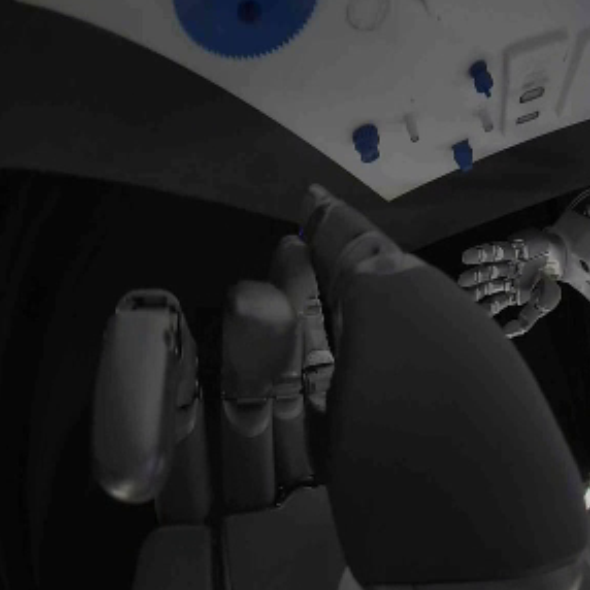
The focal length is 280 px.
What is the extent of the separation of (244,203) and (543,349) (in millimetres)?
1190

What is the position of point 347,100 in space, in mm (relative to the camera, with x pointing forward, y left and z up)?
(178, -32, 112)

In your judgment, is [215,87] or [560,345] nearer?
[215,87]

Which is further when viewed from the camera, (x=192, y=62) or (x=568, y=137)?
(x=568, y=137)

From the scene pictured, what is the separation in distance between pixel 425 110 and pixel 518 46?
86 millimetres

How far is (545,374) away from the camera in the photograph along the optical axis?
2.580ft

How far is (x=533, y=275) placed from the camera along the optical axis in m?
0.29

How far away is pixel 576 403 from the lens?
2.404 ft

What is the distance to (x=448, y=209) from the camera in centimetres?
44.7

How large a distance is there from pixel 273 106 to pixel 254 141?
0.04 m

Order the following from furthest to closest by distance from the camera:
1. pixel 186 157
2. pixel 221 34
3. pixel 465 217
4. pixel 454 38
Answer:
1. pixel 465 217
2. pixel 186 157
3. pixel 454 38
4. pixel 221 34

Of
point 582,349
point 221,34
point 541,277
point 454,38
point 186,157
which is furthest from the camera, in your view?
point 582,349

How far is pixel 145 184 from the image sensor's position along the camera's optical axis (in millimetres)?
213

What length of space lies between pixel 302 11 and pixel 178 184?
162 millimetres

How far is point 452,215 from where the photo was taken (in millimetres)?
483

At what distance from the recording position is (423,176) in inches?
12.04

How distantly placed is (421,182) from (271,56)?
0.26 metres

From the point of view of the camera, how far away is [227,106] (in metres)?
0.17

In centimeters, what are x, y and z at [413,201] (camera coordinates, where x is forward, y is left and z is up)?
(38.2, -17.4, 11.6)

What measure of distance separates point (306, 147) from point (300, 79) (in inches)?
2.77

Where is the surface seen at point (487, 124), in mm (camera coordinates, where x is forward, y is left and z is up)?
(189, -164, 128)

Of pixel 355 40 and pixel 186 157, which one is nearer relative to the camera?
pixel 355 40

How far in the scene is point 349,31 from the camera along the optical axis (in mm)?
127
